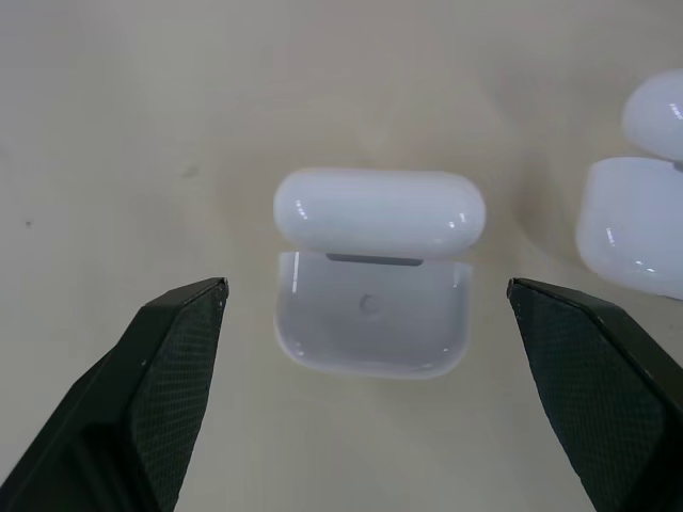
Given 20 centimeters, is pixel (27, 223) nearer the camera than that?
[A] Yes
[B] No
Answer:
[A] Yes
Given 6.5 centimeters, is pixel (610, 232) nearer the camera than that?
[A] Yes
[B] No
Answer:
[B] No
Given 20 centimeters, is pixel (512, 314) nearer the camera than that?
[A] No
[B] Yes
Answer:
[B] Yes
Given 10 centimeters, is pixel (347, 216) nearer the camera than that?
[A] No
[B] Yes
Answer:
[B] Yes
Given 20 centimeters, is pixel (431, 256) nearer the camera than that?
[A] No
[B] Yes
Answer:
[B] Yes
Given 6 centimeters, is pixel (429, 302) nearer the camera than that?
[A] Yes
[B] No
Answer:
[B] No
